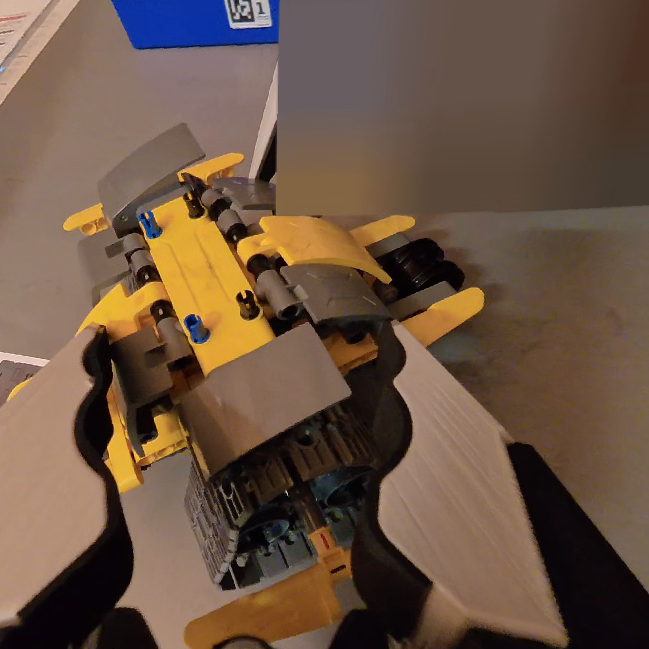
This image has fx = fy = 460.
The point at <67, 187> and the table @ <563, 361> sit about 38 centimetres from each other.
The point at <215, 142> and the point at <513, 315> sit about 26 centimetres from each other.
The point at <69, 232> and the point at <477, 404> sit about 34 centimetres from each other.
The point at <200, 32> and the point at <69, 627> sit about 52 centimetres from each other.
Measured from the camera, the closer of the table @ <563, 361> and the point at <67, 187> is the table @ <563, 361>.
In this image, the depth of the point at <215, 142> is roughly 39 centimetres.
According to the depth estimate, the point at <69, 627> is 6 centimetres from the camera.
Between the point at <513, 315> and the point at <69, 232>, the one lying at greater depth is the point at <69, 232>.
